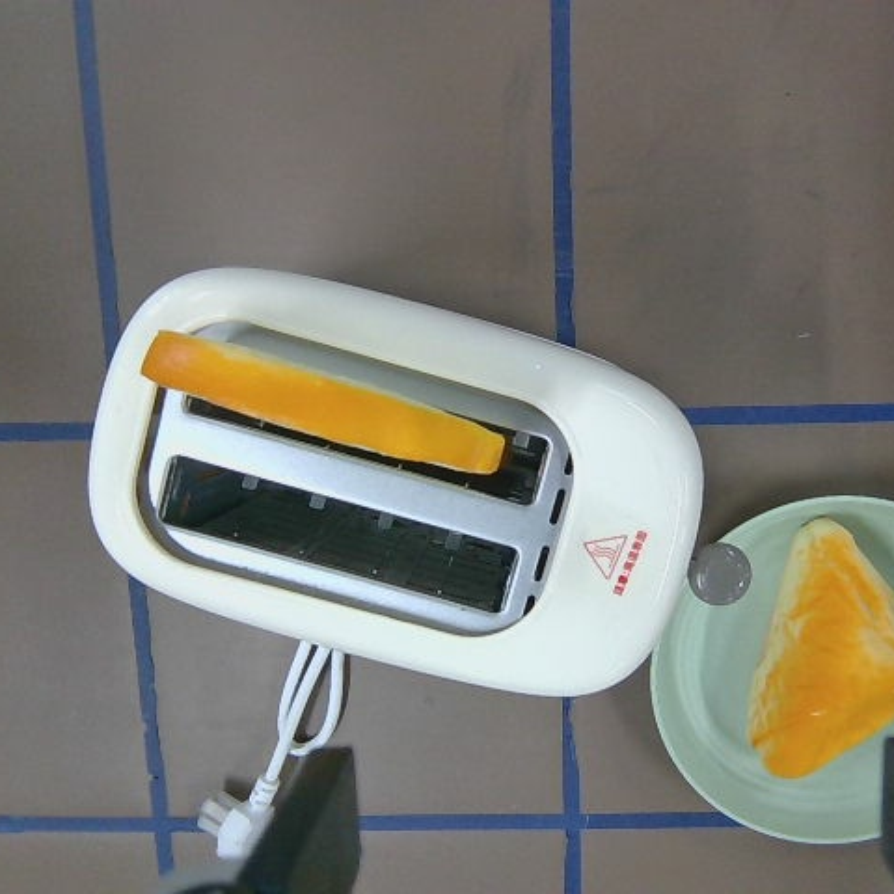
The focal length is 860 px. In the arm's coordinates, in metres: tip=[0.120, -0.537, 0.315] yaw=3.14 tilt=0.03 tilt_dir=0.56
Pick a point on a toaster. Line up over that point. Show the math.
Toaster: at (531, 576)
Where the gripper would land: (595, 562)
Offset right in the picture ≈ -0.023 m
Offset up in the picture ≈ -0.006 m
Picture right, in the arm's axes = (cos(yaw), sin(yaw)) = (cos(3.14), sin(3.14)) = (-1.000, 0.002)
Picture up, in the arm's axes = (-sin(yaw), cos(yaw)) = (-0.002, -1.000)
Move = offset right · picture right + offset up · picture up = -0.023 · (-1.000, 0.002) + (-0.006) · (-0.002, -1.000) = (0.023, 0.006) m
Target = tip + move = (0.120, -0.537) + (0.023, 0.006) = (0.143, -0.531) m
Length of the move = √(0.023² + 0.006²) = 0.024 m
Already lined up (within 0.02 m)? 0.024 ≥ 0.02, so no
